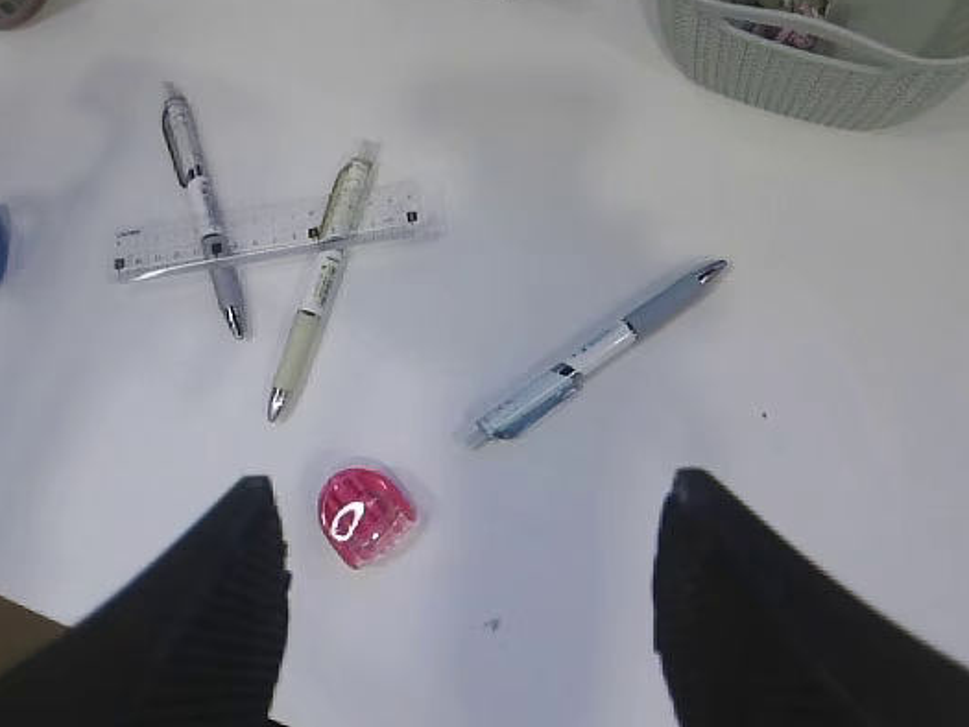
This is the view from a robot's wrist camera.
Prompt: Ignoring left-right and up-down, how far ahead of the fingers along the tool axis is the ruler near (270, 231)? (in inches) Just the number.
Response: 13.2

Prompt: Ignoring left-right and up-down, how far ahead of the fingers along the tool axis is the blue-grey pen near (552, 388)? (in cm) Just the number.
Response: 26.1

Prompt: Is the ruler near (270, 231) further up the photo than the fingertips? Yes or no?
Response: yes

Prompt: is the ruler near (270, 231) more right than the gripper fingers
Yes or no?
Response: no

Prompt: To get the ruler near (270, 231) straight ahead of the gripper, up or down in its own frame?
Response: down

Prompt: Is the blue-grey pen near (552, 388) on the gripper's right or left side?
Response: right

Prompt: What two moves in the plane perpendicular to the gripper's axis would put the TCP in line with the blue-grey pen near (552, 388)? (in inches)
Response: 1.8 to the right, 5.2 down

